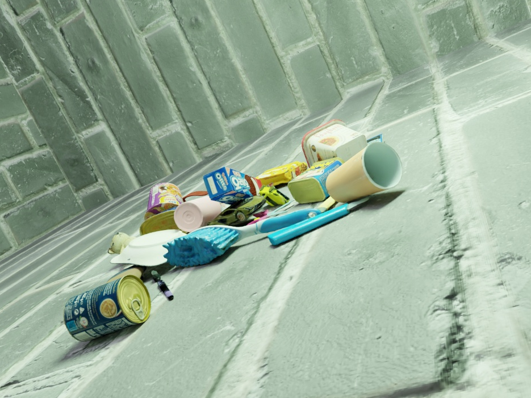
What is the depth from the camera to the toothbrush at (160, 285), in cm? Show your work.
Opposite edges: (151, 270), (171, 300)
Real size across the line of sight: about 6.3 cm
Size in pixels = sqrt((171 - 151)^2 + (300 - 270)^2) = 36 px
Focal length: about 520 px
Distance = focal length * real size / size in pixels = 520 * 6.3 / 36 = 91.0 cm
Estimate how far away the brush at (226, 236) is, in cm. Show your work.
Opposite edges: (173, 265), (311, 208)
Real size across the line of sight: about 26.8 cm
Size in pixels = sqrt((311 - 173)^2 + (265 - 208)^2) = 149 px
Distance = focal length * real size / size in pixels = 520 * 26.8 / 149 = 93.5 cm
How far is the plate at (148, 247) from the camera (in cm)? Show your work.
Opposite edges: (110, 262), (185, 234)
Real size across the line of sight: about 16.7 cm
Size in pixels = sqrt((185 - 110)^2 + (262 - 234)^2) = 80 px
Distance = focal length * real size / size in pixels = 520 * 16.7 / 80 = 108.5 cm
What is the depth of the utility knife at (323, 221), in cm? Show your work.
Opposite edges: (268, 239), (370, 199)
Real size across the line of sight: about 17.9 cm
Size in pixels = sqrt((370 - 268)^2 + (239 - 199)^2) = 110 px
Distance = focal length * real size / size in pixels = 520 * 17.9 / 110 = 84.6 cm
